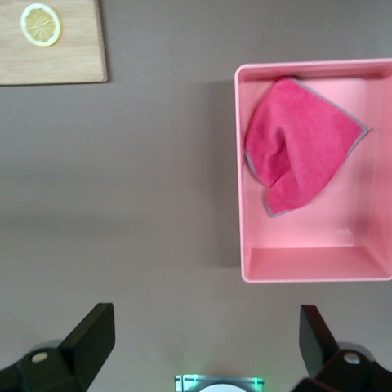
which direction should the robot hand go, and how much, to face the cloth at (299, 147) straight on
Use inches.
4.8 inches right, then 3.9 inches up

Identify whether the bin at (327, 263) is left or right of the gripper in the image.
Right

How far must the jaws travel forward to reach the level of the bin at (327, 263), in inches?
14.0 inches

